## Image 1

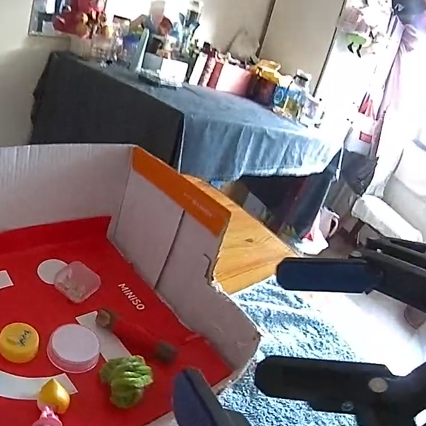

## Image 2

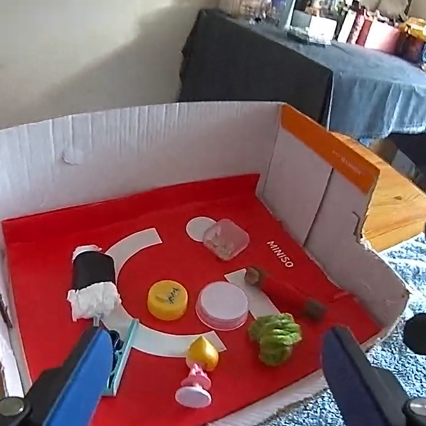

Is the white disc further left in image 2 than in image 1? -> no
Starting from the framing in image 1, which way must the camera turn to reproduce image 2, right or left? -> left
